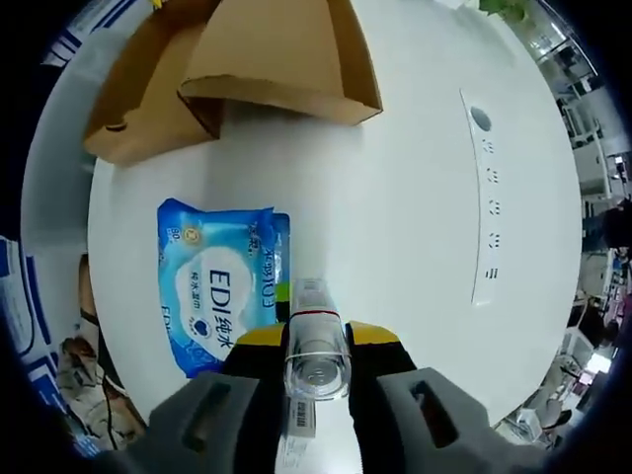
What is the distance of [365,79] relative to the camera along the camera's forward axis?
15.0 centimetres

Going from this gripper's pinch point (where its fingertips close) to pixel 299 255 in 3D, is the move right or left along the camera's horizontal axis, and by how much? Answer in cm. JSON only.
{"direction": "left", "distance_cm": 2.7}

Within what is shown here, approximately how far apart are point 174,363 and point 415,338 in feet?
0.992

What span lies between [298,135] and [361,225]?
0.348ft

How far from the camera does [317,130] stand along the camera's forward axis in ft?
0.613

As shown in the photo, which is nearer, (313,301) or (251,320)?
(313,301)

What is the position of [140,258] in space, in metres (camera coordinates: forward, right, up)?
(0.183, -0.212, -0.030)

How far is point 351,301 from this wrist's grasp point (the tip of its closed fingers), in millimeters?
66

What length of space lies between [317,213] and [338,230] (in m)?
0.024

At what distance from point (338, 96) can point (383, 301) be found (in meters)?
0.185

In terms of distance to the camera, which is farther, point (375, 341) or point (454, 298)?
point (454, 298)

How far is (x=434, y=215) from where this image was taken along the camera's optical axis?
0.191 meters

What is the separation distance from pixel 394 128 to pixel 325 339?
0.671ft

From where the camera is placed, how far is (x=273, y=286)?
0.491 feet

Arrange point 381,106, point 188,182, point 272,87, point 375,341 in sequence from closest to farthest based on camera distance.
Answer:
point 375,341 → point 272,87 → point 381,106 → point 188,182

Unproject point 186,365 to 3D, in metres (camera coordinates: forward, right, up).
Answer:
(0.149, -0.134, -0.136)

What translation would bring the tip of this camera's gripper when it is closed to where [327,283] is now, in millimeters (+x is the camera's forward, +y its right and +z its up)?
(60, -2, 9)

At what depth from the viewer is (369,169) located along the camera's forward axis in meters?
0.189

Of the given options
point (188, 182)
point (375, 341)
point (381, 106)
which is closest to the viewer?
point (375, 341)

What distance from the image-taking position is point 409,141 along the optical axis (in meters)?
0.189

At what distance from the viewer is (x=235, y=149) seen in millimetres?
185

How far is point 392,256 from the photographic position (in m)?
0.190

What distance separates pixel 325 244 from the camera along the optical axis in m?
0.188

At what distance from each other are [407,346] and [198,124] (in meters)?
0.306

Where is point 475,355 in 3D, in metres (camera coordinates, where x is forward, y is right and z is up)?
(0.195, 0.230, -0.179)

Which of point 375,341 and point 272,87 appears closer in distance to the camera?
point 375,341

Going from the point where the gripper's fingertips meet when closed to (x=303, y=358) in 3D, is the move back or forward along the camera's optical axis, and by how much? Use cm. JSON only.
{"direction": "back", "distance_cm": 5.8}
